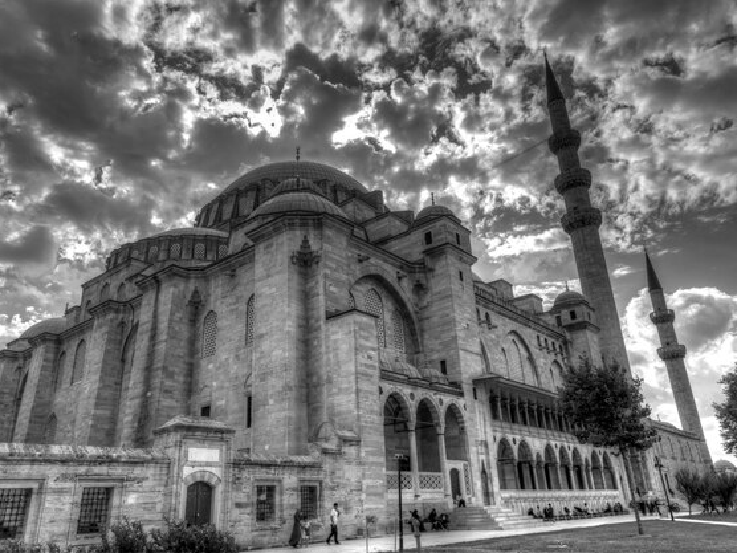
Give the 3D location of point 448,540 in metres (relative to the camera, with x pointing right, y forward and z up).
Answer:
(2.29, 15.01, -7.55)

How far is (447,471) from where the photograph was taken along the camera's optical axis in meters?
21.0

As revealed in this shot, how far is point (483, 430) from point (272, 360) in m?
10.4

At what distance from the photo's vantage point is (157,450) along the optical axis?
1267 cm

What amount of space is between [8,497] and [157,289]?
17009 mm

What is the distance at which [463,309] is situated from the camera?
86.1ft

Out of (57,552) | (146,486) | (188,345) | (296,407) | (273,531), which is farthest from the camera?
(188,345)

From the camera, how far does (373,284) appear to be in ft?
83.4

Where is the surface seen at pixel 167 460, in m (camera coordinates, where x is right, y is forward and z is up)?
(-4.81, 12.41, -4.42)

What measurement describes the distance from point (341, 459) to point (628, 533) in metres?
8.89

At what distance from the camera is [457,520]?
772 inches

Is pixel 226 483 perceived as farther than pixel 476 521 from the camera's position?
No

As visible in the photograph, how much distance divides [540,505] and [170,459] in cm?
2040

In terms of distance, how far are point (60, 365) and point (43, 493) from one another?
90.3 feet

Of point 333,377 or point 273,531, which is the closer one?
point 273,531

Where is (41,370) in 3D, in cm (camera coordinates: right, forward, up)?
(-2161, 3407, -623)

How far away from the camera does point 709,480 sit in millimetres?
30476

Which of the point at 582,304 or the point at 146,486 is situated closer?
the point at 146,486

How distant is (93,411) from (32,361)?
476 inches

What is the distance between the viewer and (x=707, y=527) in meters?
18.3

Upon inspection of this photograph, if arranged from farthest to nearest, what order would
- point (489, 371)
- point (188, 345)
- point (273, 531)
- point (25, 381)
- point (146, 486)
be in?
point (25, 381) > point (489, 371) > point (188, 345) > point (273, 531) > point (146, 486)

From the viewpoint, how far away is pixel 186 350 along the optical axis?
25130 millimetres

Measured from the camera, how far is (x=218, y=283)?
84.6 ft
